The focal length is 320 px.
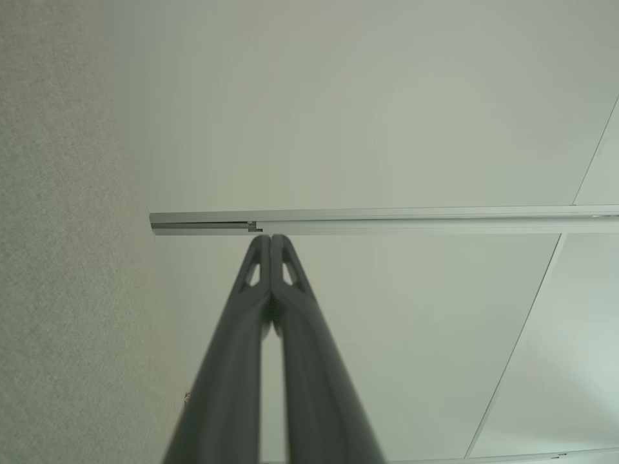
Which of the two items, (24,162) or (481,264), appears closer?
(24,162)

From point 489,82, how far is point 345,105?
0.289 m

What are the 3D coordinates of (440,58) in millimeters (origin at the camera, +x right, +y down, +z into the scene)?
(253, -336, 620)

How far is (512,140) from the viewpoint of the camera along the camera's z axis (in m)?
0.713

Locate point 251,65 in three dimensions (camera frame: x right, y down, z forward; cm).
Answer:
(-11.1, -32.3, 59.0)

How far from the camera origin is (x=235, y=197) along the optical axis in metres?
0.716

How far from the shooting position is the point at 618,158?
2.455 ft

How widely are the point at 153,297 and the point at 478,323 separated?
90.7 cm

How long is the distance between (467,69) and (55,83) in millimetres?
685

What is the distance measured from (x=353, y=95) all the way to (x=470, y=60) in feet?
0.756

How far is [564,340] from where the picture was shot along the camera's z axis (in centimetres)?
101.7

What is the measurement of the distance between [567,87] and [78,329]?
90.9cm

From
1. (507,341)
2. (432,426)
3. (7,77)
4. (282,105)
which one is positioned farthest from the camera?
(432,426)

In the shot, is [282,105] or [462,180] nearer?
[282,105]

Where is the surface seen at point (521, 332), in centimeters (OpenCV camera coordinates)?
(62.3, 29.6, 99.2)

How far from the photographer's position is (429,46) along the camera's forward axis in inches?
23.92

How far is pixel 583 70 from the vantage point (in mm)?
653

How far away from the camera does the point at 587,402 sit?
44.26 inches

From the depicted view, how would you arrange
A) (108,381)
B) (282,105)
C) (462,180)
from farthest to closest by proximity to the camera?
(462,180) → (282,105) → (108,381)

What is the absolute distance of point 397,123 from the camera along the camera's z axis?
672 millimetres

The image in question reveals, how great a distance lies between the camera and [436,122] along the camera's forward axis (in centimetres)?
67.9

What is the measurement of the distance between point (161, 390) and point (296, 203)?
1.513 ft

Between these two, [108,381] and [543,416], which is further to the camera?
[543,416]
